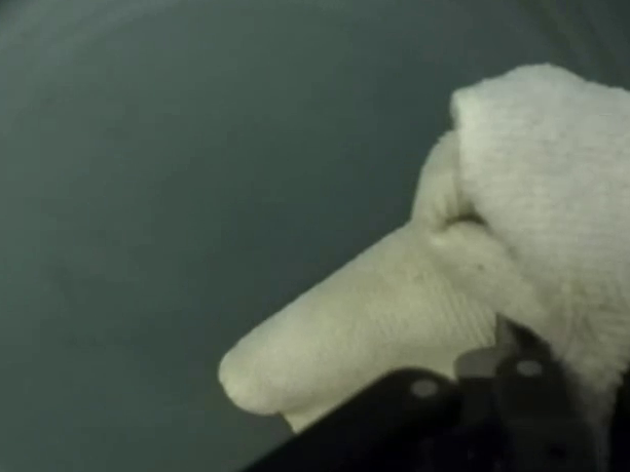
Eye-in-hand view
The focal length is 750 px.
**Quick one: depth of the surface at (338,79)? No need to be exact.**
approximately 20cm

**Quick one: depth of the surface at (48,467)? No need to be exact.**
approximately 23cm

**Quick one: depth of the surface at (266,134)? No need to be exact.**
approximately 21cm

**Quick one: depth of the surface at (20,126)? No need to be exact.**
approximately 21cm

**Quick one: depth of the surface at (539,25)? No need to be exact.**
approximately 19cm

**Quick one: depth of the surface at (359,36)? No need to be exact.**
approximately 20cm

